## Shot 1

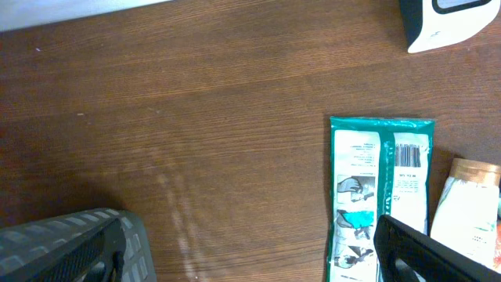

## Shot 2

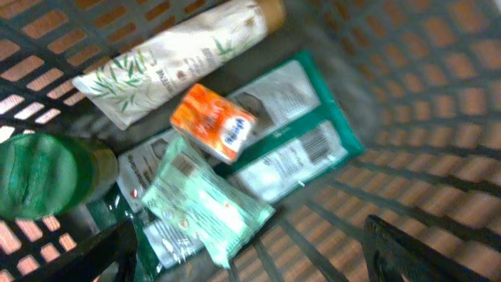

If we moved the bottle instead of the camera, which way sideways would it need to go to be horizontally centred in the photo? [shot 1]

left

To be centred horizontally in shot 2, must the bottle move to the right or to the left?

right

